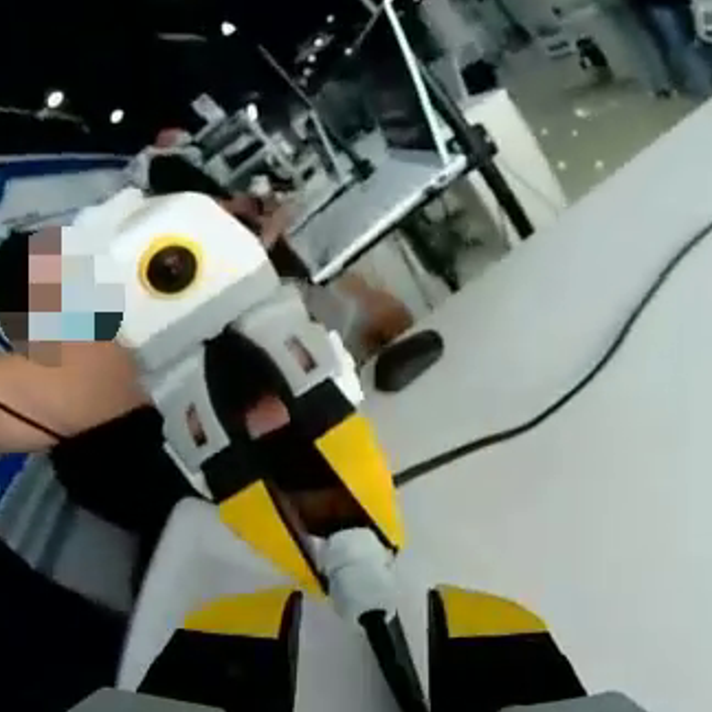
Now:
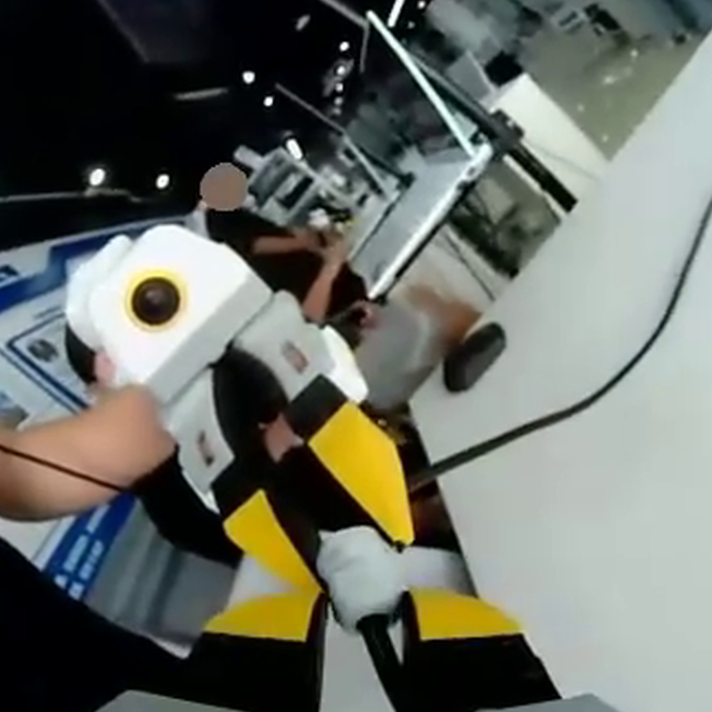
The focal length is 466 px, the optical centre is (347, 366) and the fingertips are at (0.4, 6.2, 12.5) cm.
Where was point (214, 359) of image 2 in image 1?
[210, 336]
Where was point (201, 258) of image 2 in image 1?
[223, 234]
